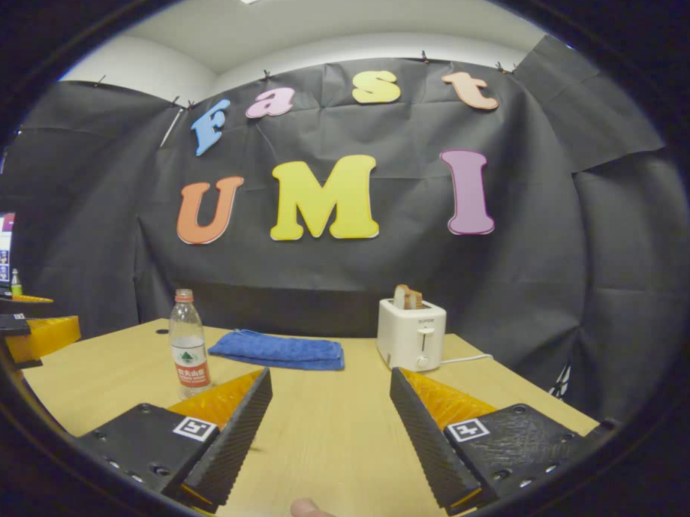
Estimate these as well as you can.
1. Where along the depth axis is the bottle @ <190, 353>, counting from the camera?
0.296 m.
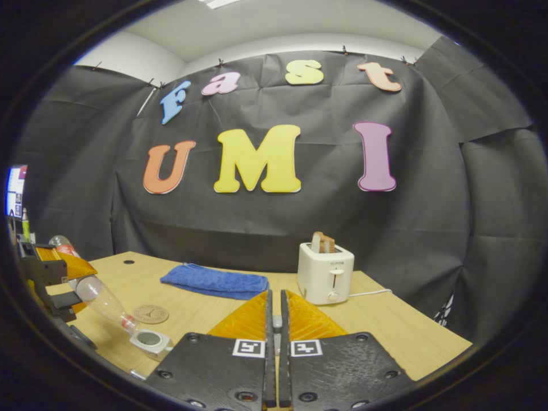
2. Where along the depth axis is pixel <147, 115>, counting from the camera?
0.900 m.
